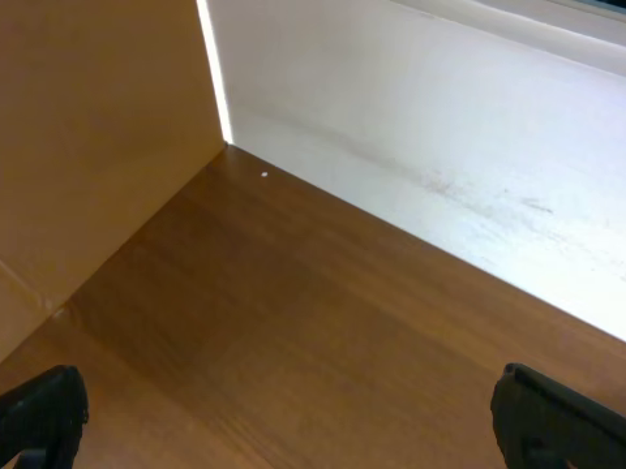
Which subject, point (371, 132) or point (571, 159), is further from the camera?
point (371, 132)

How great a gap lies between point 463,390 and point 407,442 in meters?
0.108

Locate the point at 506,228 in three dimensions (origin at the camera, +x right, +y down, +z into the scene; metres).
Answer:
(0.271, -0.008, 0.603)

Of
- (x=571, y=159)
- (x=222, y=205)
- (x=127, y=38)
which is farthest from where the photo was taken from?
(x=222, y=205)

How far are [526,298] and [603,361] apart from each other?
128mm

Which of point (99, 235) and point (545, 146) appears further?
point (99, 235)

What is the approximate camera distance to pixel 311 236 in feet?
2.341

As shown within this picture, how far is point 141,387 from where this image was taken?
56.4 cm

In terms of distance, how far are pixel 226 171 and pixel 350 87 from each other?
31.1cm

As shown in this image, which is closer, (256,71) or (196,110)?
(256,71)

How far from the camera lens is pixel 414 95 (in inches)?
20.92

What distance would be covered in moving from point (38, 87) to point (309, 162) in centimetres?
41.0

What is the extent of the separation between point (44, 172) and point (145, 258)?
0.207m

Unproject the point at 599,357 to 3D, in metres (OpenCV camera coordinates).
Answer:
(0.412, 0.178, 0.619)

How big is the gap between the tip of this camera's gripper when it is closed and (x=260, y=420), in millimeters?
504

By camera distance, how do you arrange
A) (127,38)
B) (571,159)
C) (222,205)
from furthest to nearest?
(222,205)
(127,38)
(571,159)

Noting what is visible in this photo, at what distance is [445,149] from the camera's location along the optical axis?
0.562 m

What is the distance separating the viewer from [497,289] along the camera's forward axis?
0.672 m

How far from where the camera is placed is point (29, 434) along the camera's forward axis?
7.6 cm

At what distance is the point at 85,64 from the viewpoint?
50.6 centimetres

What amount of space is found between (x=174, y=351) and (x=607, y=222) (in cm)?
58.1

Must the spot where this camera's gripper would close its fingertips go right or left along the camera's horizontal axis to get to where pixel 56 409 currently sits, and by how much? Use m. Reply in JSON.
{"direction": "left", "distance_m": 0.047}

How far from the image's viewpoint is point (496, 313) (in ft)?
2.134

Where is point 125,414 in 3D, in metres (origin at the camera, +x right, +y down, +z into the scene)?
(-0.247, 0.238, 0.544)

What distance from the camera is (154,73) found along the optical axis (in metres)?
0.601

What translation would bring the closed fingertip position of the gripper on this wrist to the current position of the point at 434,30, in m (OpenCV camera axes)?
(0.135, -0.253, 0.362)

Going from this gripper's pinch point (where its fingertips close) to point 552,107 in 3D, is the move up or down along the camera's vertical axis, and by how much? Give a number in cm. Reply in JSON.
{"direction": "up", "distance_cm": 16.7}
